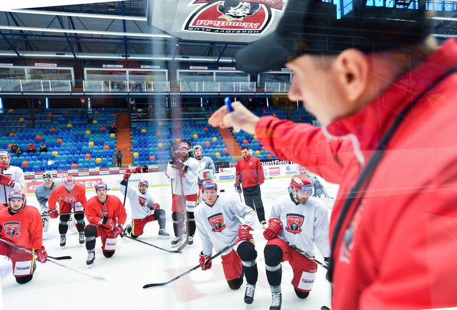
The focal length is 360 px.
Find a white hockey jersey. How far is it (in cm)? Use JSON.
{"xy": [303, 224], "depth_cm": 407.7}
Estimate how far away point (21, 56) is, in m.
2.779
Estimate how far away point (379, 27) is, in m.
2.086
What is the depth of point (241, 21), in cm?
249.5
